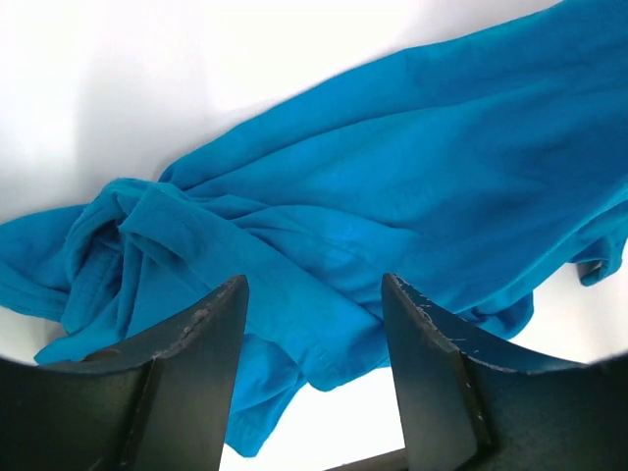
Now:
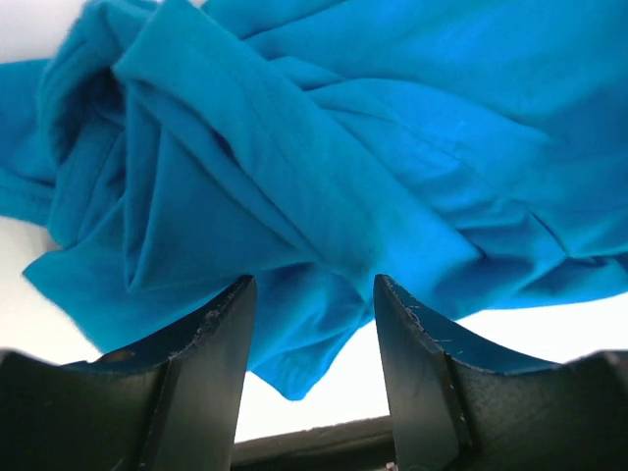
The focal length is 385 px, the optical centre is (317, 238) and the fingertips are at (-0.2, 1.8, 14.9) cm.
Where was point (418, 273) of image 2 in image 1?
[332, 338]
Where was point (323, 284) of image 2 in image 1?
[263, 351]
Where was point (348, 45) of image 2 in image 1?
[271, 184]
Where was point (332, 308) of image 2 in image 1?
[273, 371]
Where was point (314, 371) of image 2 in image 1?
[263, 428]
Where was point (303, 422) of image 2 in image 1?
out of view
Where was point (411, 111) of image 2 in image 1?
[317, 224]
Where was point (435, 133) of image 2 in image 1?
[332, 237]
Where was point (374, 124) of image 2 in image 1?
[286, 234]
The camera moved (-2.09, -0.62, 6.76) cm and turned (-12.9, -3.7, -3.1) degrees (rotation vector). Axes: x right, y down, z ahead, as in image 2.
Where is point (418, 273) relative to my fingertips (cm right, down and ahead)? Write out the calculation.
Same point in image 1: (332, 338)
Lens distortion: small
Without the rotation = (332, 338) rotated by (12.9, 3.7, 3.1) degrees = (353, 251)
Shift in x = 353 - 418 = -65 px
Pixels from centre = 353 - 317 = 36 px
Depth = (focal length * move right - pixels from centre * move ahead) / shift = (385 * (-2.09) - 36 * 6.76) / (-65) = (-804.65 - 243.36) / (-65) = -1048.01 / (-65) = 16.1 cm
Right of the camera = (x - centre x) * depth / focal length = (418 - 317) * 16.1 / 385 = 4.2 cm
Down from the camera = (y - centre y) * depth / focal length = (273 - 238) * 16.1 / 385 = 1.5 cm
Offset = (right, down, depth) - fingertips = (4.2, 1.5, 16.1) - (-0.2, 1.8, 14.9) = (4.4, -0.3, 1.2) cm
Between the fingers? maybe
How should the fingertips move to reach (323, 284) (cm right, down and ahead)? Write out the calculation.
Same point in image 1: (263, 351)
Lens distortion: small
Without the rotation = (263, 351) rotated by (12.9, 3.7, 3.1) degrees = (286, 259)
Shift in x = 286 - 323 = -37 px
Pixels from centre = 286 - 317 = -31 px
Depth = (focal length * move right - pixels from centre * move ahead) / shift = (385 * (-2.09) - (-31) * 6.76) / (-37) = (-804.65 - (-209.56)) / (-37) = -595.09 / (-37) = 16.1 cm
Right of the camera = (x - centre x) * depth / focal length = (323 - 317) * 16.1 / 385 = 0.3 cm
Down from the camera = (y - centre y) * depth / focal length = (284 - 238) * 16.1 / 385 = 1.9 cm
Offset = (right, down, depth) - fingertips = (0.3, 1.9, 16.1) - (-0.2, 1.8, 14.9) = (0.5, 0.1, 1.2) cm
Between the fingers? maybe
